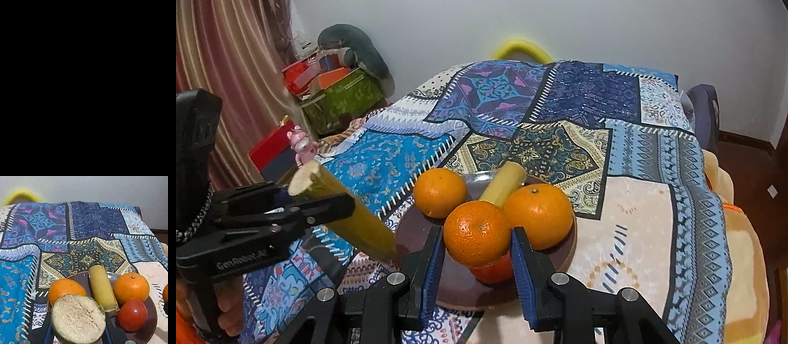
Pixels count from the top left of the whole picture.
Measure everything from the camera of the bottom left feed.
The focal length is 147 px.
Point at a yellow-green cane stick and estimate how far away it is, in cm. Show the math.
Position in the image: (102, 288)
Edges: (92, 294), (112, 288)
Span in pixels = sqrt((112 - 92)**2 + (294 - 288)**2) = 21 px
Physical span ~ 3.7 cm
Distance from the camera = focal length * physical span / span in pixels = 147 * 3.7 / 21 = 25.9 cm
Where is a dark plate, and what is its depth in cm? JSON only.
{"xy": [148, 327], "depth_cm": 21.4}
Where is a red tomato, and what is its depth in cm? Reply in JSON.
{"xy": [132, 317], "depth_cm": 20.1}
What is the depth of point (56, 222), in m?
0.460
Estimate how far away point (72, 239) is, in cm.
42.1
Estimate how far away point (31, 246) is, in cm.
33.6
